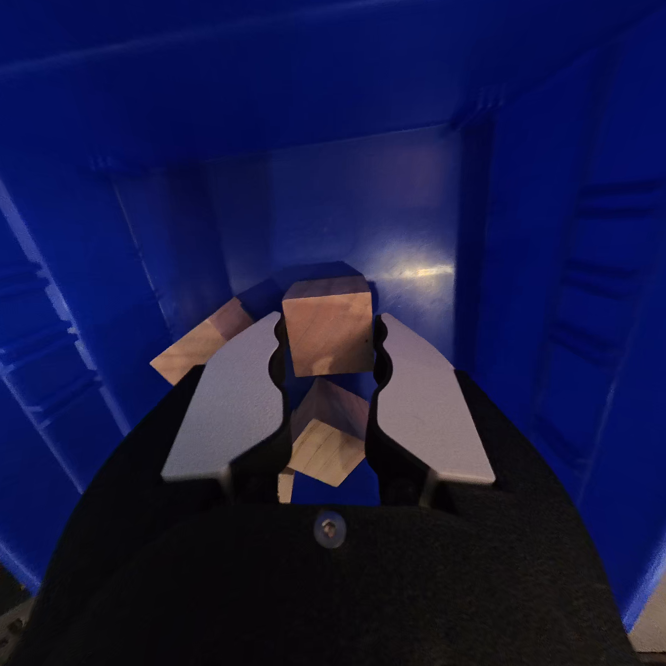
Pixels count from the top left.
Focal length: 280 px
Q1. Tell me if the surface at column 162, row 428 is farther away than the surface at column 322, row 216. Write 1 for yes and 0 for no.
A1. 0

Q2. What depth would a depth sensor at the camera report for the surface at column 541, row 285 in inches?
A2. Roughly 4.5 in from the viewpoint.

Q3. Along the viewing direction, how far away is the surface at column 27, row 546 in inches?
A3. About 3.8 in.

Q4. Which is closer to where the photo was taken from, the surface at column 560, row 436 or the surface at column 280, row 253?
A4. The closer one is the surface at column 560, row 436.

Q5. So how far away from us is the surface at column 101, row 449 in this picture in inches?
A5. Its depth is about 4.9 in.

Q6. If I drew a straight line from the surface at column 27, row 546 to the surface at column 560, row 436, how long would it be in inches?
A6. Around 8.0 in.

